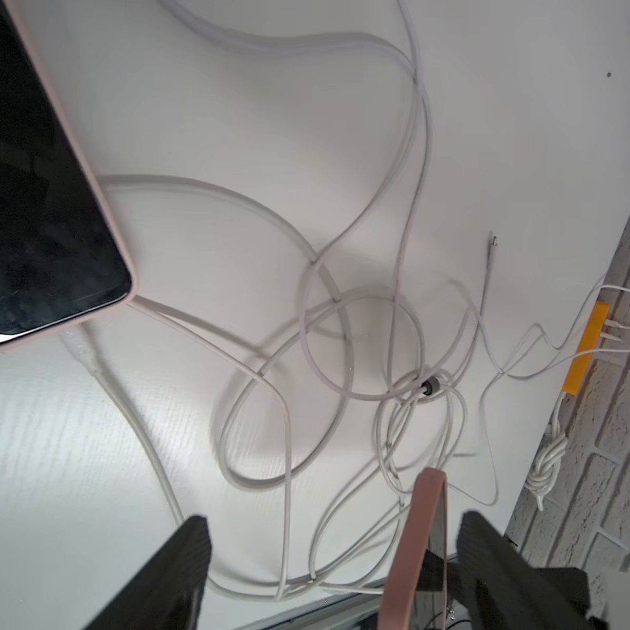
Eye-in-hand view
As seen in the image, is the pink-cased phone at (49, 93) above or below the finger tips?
above
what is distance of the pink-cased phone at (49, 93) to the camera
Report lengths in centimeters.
14.7
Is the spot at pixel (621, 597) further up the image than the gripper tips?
no
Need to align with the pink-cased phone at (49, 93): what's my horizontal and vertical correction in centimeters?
left by 12.1 and up by 10.2
